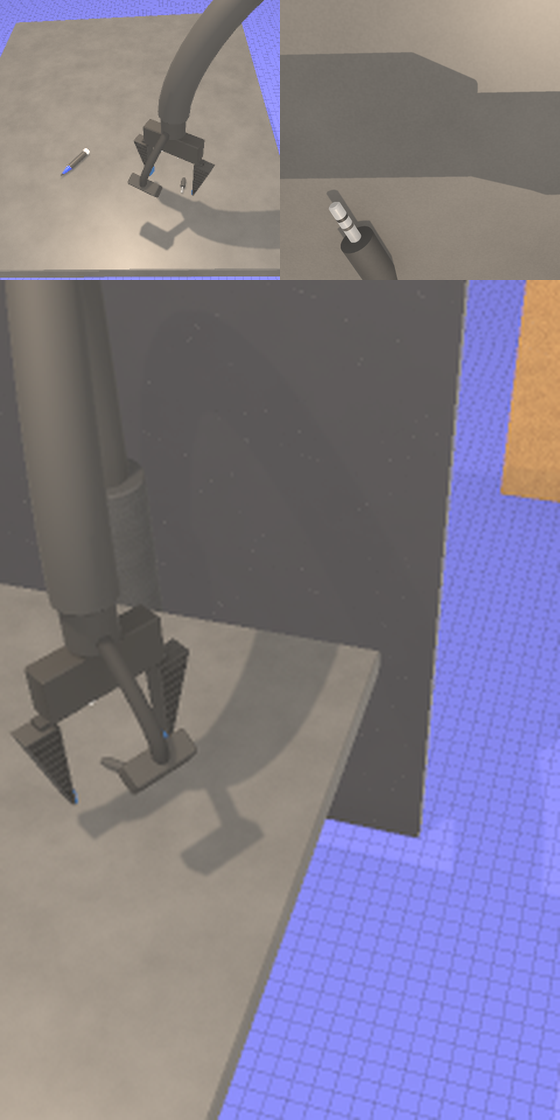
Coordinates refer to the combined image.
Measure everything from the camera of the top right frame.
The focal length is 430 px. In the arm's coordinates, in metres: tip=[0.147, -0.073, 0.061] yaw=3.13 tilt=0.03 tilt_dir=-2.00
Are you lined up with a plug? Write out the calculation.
Plug: pixel (363, 248)
Going straight down, the gripper lands at: (406, 183)
Gap right in the image ≈ -0.013 m
Gap up in the image ≈ -0.015 m
Image right, in the arm's axes = (cos(yaw), sin(yaw)) = (cos(3.13), sin(3.13)) = (-1.000, 0.012)
Image up, in the arm's axes = (-sin(yaw), cos(yaw)) = (-0.012, -1.000)
Move = gap right · image right + gap up · image up = -0.013 · (-1.000, 0.012) + (-0.015) · (-0.012, -1.000) = (0.013, 0.015) m
Goal = tip + move = (0.147, -0.073) + (0.013, 0.015) = (0.160, -0.058) m
Distance to move = √(0.013² + 0.015²) = 0.01985 m
Lined up (within 0.02 m)? 0.01985 < 0.02, so yes
